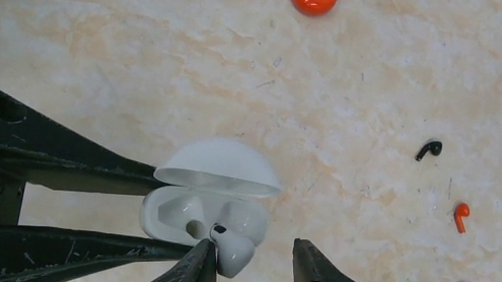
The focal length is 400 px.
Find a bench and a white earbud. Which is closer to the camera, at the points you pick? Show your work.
Bench: pixel (399, 37), depth ≈ 42.1 cm
White earbud: pixel (233, 249), depth ≈ 14.7 cm
Comparison: 14.7 < 42.1
Answer: white earbud
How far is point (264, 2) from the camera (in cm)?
38.4
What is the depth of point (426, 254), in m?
0.416
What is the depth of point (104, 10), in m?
0.346
